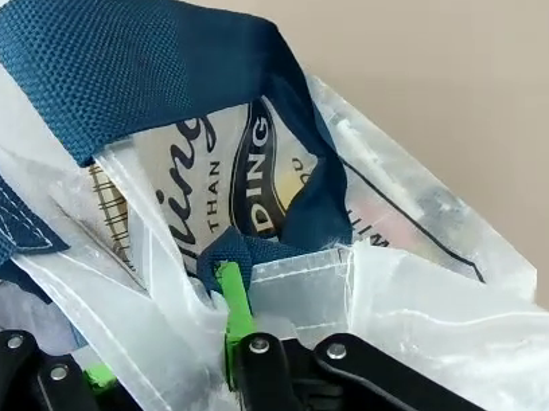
camera-to-pixel [466, 10] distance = 12.1 in
pixel [436, 195] depth estimate = 13.1 in
estimated depth of pixel [493, 50] = 12.0 in
proximity winner pixel [436, 172] vs pixel [186, 130] = pixel [186, 130]
pixel [482, 133] camera range = 12.4 in
pixel [518, 276] camera distance = 12.5 in
